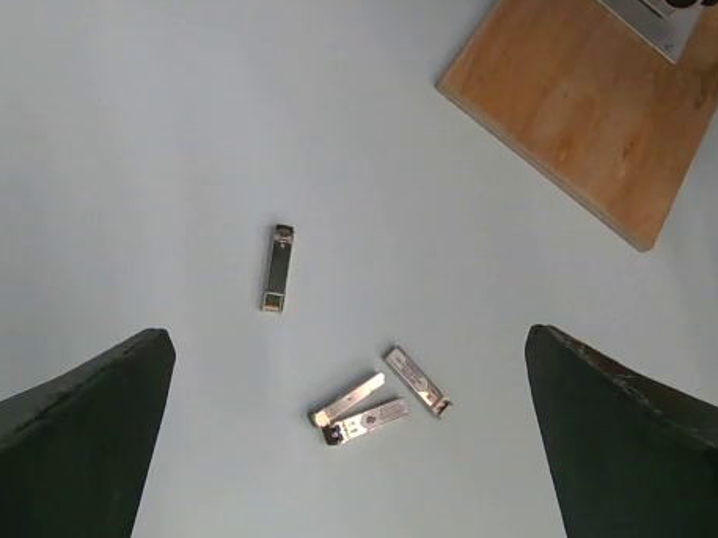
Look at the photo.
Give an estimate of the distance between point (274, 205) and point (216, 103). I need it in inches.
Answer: 3.2 inches.
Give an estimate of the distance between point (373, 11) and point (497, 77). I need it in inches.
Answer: 4.3 inches.
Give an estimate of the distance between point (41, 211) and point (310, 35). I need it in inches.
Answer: 8.7 inches.
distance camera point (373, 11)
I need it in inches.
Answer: 18.4 inches.
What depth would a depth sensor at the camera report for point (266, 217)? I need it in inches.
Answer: 16.2 inches.
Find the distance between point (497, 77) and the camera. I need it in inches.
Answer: 19.1 inches.
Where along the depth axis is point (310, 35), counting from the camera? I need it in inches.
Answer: 17.6 inches.
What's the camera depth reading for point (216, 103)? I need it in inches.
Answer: 16.4 inches.
